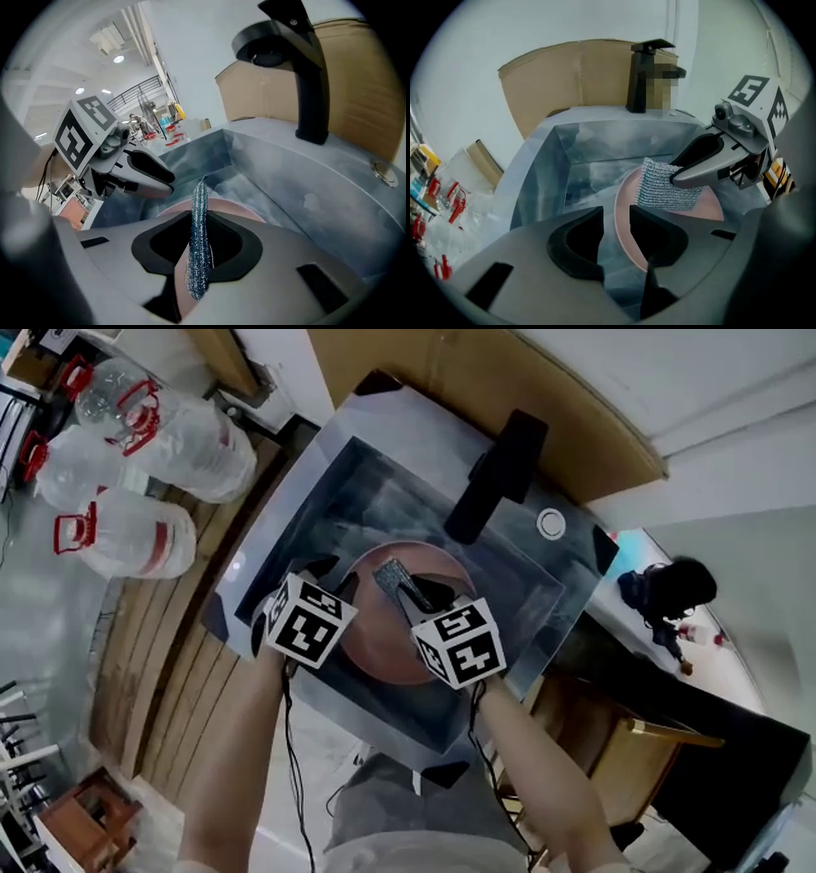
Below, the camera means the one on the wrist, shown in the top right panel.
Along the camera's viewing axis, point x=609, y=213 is 0.177 metres out.
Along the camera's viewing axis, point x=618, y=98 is 0.270 metres out.
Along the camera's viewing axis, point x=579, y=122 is 0.183 metres out.
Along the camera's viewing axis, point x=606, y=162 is 0.280 metres out.
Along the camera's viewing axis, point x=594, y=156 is 0.258 metres out.
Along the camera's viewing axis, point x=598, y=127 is 0.199 metres out.
